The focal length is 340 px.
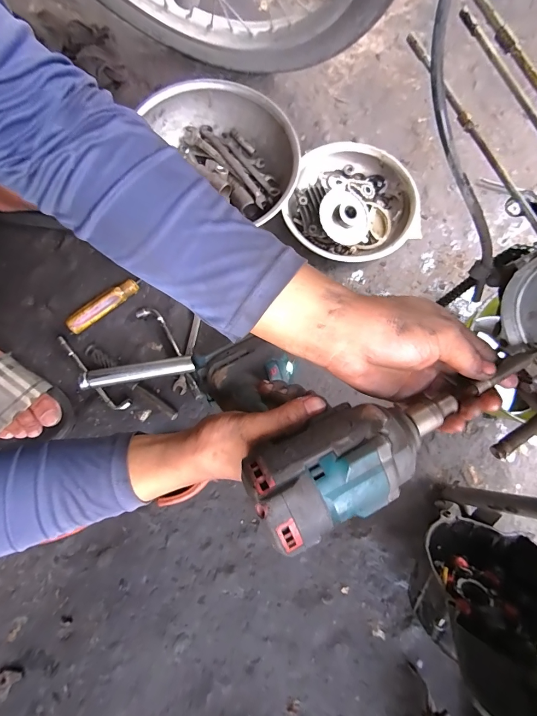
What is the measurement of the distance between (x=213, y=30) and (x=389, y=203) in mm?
410

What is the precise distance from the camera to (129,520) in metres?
0.462

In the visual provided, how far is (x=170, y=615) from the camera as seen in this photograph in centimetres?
43.7

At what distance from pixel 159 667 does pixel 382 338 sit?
492mm

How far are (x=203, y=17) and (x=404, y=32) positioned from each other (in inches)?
15.42

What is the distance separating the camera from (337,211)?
20.41 inches

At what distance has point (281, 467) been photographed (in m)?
0.209

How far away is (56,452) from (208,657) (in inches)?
13.20

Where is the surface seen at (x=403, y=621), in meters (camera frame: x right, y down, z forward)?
(0.174, 0.339, 0.440)

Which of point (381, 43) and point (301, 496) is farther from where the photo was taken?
point (381, 43)

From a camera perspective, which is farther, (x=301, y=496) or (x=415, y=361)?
(x=415, y=361)

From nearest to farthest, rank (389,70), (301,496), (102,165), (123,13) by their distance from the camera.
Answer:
1. (301,496)
2. (102,165)
3. (123,13)
4. (389,70)

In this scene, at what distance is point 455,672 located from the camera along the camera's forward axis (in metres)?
0.426

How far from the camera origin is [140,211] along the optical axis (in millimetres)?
226

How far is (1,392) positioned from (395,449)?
1.601ft

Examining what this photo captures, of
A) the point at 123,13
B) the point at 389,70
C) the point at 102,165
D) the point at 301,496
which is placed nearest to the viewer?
the point at 301,496

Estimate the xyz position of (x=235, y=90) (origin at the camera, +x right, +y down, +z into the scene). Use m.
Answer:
(-0.051, -0.416, 0.531)

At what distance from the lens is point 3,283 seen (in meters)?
0.538

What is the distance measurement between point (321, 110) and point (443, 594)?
0.740 m

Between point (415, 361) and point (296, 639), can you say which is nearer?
point (415, 361)

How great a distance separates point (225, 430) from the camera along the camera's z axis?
25.9 cm

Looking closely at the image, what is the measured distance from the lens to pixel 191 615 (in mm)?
438

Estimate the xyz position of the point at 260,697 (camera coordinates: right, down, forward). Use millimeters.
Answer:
(-10, 414, 417)
